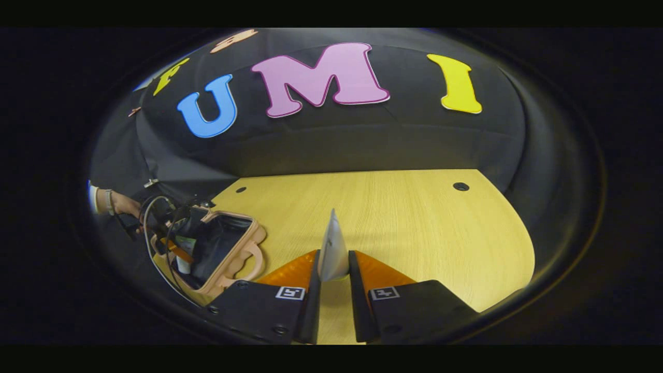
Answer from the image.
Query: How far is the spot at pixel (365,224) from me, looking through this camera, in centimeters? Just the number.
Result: 36.9
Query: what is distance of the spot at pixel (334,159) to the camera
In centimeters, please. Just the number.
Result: 56.7
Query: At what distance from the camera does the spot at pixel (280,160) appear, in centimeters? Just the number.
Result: 60.5
